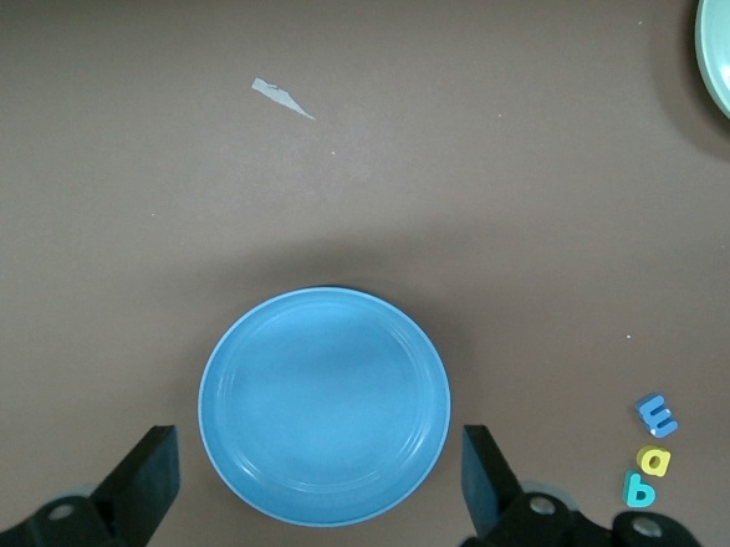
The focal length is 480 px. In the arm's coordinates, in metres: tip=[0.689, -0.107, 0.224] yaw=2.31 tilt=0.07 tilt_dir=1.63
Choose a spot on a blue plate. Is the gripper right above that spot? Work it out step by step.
Blue plate: pixel (325, 394)
Going straight down, the gripper lands at: (324, 298)
Gap right in the image ≈ -0.001 m
Gap up in the image ≈ -0.083 m
Image right, in the arm's axes = (cos(yaw), sin(yaw)) = (cos(2.31), sin(2.31)) = (-0.674, 0.739)
Image up, in the arm's axes = (-sin(yaw), cos(yaw)) = (-0.739, -0.674)
Move = gap right × image right + gap up × image up = -0.001 × (-0.674, 0.739) + (-0.083) × (-0.739, -0.674) = (0.062, 0.055) m
New position = tip + move = (0.689, -0.107) + (0.062, 0.055) = (0.751, -0.052) m
Distance to move = √(0.062² + 0.055²) = 0.083 m
Lined up (within 0.02 m)? 0.083 ≥ 0.02, so no
